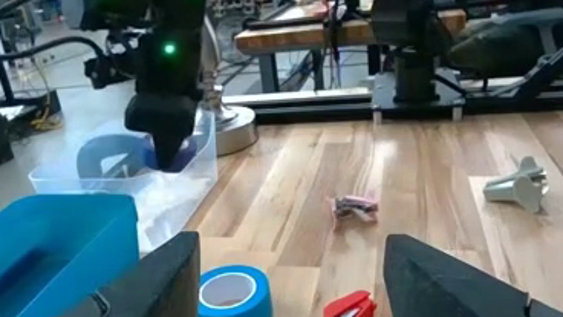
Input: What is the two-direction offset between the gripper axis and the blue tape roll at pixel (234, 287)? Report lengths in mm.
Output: 23 mm left, 151 mm down.
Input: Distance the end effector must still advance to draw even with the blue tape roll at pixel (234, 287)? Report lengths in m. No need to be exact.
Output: ~0.23 m.
